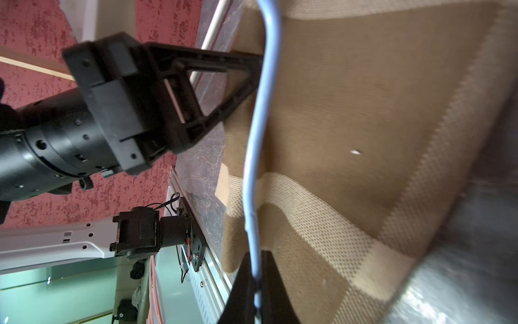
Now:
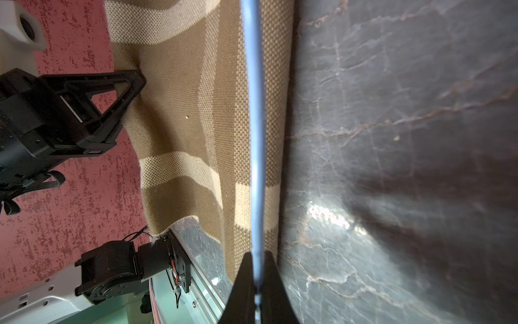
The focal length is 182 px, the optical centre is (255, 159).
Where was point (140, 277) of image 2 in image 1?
[158, 248]
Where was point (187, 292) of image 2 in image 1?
[196, 271]
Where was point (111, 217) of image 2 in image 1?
[137, 183]
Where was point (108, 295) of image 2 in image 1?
[131, 252]
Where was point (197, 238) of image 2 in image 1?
[220, 225]
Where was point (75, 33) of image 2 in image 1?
[148, 13]
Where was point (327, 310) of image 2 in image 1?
out of view
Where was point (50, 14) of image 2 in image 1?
out of view
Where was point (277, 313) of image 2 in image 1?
on the gripper
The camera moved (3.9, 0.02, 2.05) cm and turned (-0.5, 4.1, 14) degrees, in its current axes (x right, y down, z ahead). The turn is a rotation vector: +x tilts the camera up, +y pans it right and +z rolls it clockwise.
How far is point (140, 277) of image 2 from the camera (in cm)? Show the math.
In image 1: (158, 248)
Lens distortion: small, but non-square pixels can throw off triangulation
Depth by eye ≈ 34.6 cm
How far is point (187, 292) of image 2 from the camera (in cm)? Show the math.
In image 1: (196, 271)
Lens distortion: small, but non-square pixels can throw off triangulation
Depth by eye ≈ 35.1 cm
